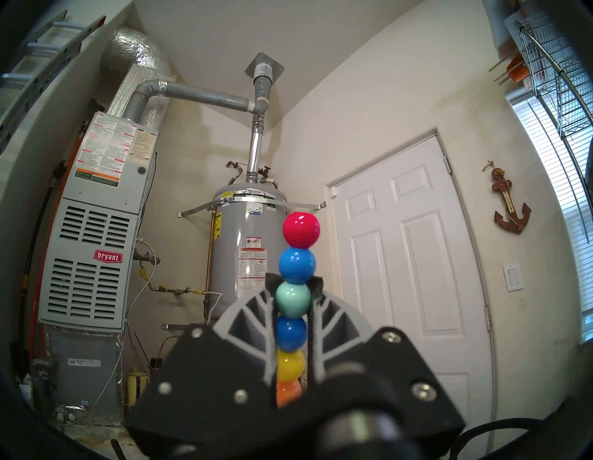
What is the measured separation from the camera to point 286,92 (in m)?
2.246

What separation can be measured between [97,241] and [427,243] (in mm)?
1565

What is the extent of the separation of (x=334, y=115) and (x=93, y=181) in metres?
1.778

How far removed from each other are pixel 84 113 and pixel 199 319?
1938 millimetres

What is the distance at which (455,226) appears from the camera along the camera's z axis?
1045 mm

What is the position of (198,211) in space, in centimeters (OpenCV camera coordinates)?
(-77.8, -14.4, 178.0)

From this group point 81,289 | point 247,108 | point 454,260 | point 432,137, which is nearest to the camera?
point 81,289

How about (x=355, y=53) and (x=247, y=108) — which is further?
(x=355, y=53)

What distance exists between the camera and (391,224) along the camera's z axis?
133.5 cm

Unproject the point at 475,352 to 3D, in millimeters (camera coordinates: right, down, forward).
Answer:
(808, 554, 852)

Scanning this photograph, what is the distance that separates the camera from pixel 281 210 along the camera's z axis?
1780mm

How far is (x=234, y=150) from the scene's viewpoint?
2.446 m

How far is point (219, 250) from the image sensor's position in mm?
1544

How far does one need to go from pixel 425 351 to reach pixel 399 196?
2.829ft

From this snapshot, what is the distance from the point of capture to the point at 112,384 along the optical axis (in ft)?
2.648

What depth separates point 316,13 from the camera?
4.951 feet

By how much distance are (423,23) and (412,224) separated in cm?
151.3

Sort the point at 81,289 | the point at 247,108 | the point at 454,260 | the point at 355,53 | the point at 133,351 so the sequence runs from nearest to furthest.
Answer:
the point at 81,289 < the point at 454,260 < the point at 133,351 < the point at 247,108 < the point at 355,53

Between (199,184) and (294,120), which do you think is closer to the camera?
(199,184)

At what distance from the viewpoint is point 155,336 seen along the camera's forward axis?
57.21 inches

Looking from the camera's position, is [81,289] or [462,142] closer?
[81,289]

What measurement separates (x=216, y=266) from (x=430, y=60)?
6.496ft

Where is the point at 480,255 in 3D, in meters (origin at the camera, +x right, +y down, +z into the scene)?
(0.835, 0.121, 0.917)
